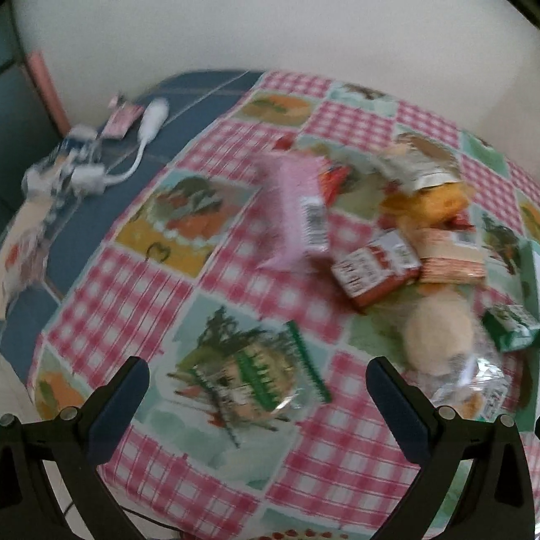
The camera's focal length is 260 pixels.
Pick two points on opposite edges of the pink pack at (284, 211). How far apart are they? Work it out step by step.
Physical size ≈ 5.1 cm
Endpoints: (262, 212), (326, 210)
Size in pixels = sqrt((326 - 262)^2 + (212 - 210)^2) = 64 px
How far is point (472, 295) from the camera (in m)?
0.187
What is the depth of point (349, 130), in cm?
30.0
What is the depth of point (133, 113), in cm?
34.4
